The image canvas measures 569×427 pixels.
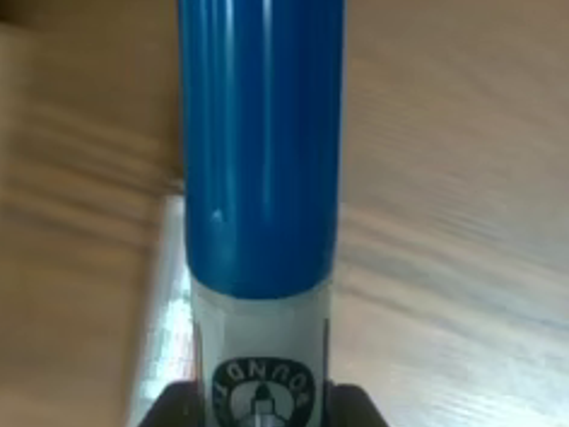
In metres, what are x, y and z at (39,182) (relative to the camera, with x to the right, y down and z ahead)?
(-0.074, -0.010, 0.234)

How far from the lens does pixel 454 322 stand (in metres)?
0.25

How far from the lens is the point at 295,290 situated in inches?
3.05

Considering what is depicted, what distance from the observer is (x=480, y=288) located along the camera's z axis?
24.5 centimetres

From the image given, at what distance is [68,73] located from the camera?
22.3 cm

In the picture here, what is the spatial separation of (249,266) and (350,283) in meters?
0.17

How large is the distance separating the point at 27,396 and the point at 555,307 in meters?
0.17

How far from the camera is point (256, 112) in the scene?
0.07 metres

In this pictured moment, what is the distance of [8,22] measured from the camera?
218 millimetres

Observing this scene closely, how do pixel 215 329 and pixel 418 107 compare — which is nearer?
pixel 215 329

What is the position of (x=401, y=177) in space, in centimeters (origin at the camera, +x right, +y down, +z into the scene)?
(3.5, -1.1, 23.3)

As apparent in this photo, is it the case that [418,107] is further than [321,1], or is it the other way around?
[418,107]

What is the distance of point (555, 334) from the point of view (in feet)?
0.82

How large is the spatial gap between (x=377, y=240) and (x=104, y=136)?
87 millimetres

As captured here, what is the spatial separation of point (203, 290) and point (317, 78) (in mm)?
25

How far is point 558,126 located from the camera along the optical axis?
0.23 m

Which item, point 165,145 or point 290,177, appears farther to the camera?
point 165,145

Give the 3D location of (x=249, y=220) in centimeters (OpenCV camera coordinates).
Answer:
(-0.3, 0.1, 7.4)

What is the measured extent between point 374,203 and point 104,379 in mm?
104

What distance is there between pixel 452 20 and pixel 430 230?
6.3 centimetres

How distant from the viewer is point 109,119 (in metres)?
0.23
